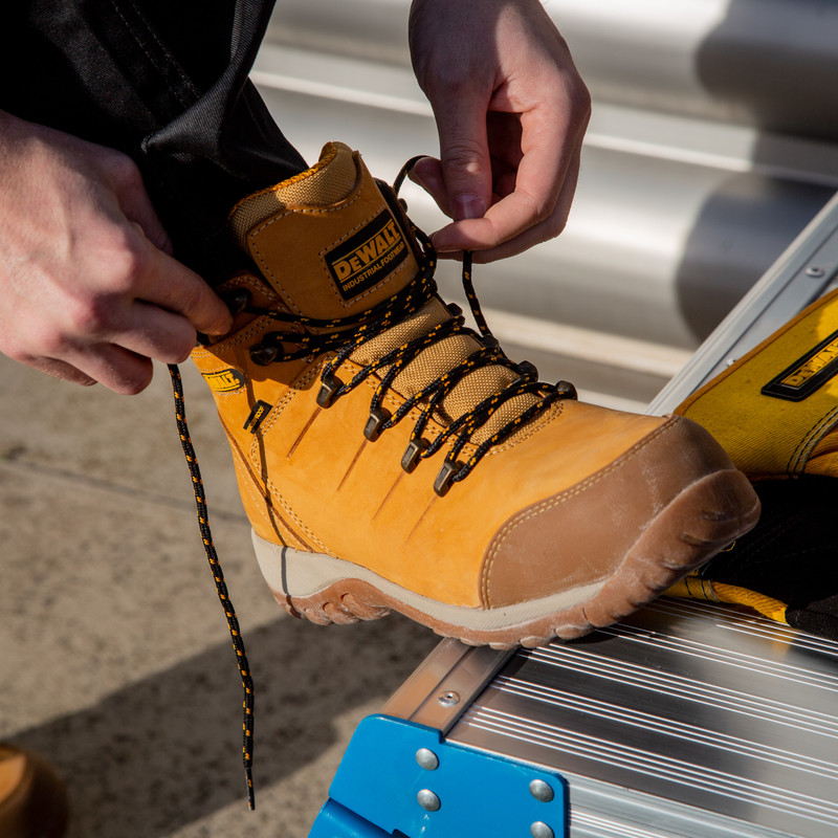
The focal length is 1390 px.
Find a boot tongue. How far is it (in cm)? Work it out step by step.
Pixel: (357, 272)
Edge pixels: (273, 186), (502, 423)
Span in pixels = √((502 − 273)² + (423 − 186)²) = 330 px
Actual span ≈ 18.3 cm
Depth = focal length × actual span ÷ span in pixels = 1390 × 18.3 ÷ 330 = 77.1 cm
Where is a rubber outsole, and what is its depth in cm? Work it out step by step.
Pixel: (538, 617)
Edge pixels: (291, 613), (752, 525)
Span in pixels = √((752 − 291)² + (613 − 525)²) = 469 px
Actual span ≈ 24.3 cm
Depth = focal length × actual span ÷ span in pixels = 1390 × 24.3 ÷ 469 = 72.0 cm
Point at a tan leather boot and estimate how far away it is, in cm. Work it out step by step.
Pixel: (436, 441)
Edge pixels: (222, 286), (649, 596)
Span in pixels = √((649 − 222)² + (596 − 286)²) = 528 px
Actual span ≈ 29.4 cm
Depth = focal length × actual span ÷ span in pixels = 1390 × 29.4 ÷ 528 = 77.4 cm
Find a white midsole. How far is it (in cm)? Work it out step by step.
Pixel: (334, 570)
Edge pixels: (259, 564), (586, 601)
Span in pixels = √((586 − 259)² + (601 − 564)²) = 329 px
Actual span ≈ 19.6 cm
Depth = focal length × actual span ÷ span in pixels = 1390 × 19.6 ÷ 329 = 82.8 cm
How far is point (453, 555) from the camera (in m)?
0.76
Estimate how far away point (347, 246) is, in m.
0.77
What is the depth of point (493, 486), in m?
0.75
